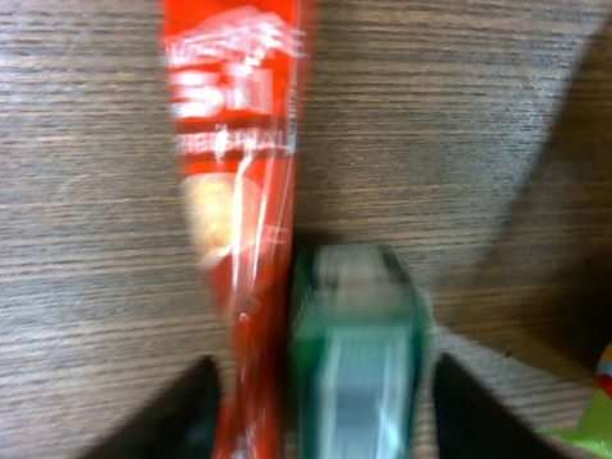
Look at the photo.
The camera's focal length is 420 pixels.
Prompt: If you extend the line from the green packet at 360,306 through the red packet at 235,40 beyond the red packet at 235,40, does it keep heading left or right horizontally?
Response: left

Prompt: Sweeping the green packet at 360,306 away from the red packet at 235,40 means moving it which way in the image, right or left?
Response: right

